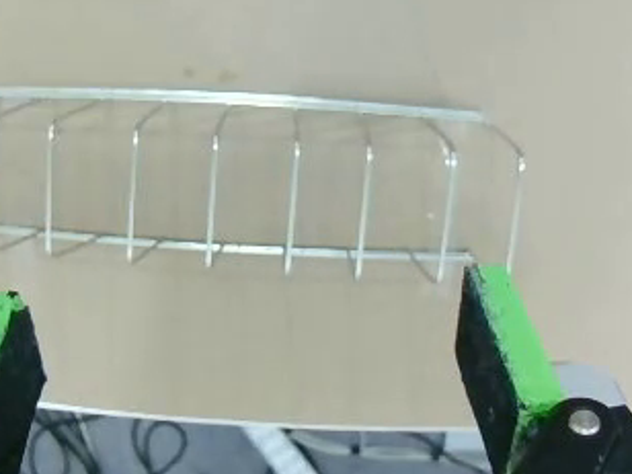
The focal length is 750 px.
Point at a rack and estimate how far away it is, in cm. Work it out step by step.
Pixel: (331, 138)
Edge pixels: (213, 268), (225, 92)
Span in the image = √((225 − 213)² + (268 − 92)²) = 176 px
True span ≈ 10.8 cm
Distance from the camera = focal length × true span ÷ span in the image = 750 × 10.8 ÷ 176 = 46.0 cm
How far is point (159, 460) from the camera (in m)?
1.486
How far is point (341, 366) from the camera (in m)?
0.454
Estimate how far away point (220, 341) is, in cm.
45.6
